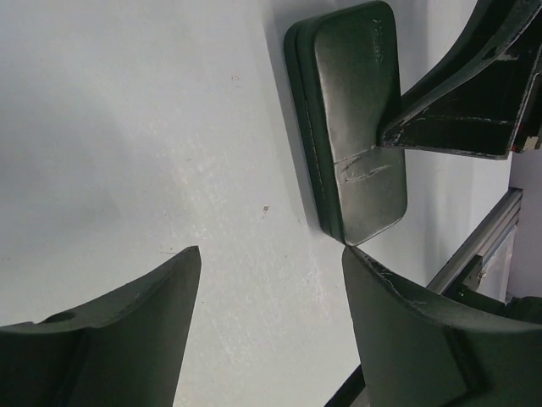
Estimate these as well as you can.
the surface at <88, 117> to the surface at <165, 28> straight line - 5.7 cm
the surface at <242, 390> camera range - 25.7 cm
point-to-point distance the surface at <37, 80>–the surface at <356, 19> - 17.3 cm
